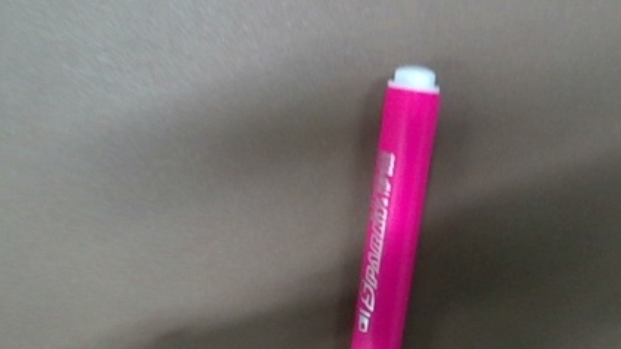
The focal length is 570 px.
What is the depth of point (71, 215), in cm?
16.7
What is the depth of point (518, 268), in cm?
18.5
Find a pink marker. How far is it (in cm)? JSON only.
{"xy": [390, 283], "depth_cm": 16.1}
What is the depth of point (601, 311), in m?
0.191
